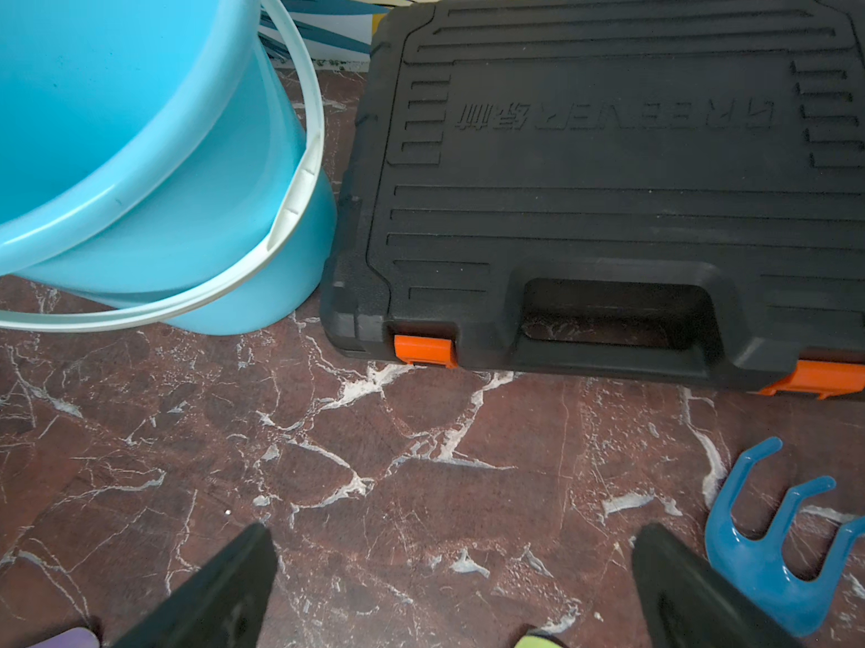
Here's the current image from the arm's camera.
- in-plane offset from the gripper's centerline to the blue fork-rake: 20.3 cm right and 14.5 cm down
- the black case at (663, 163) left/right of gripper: right
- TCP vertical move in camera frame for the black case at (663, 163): up
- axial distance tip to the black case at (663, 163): 19.2 cm
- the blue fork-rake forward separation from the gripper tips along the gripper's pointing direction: 7.0 cm
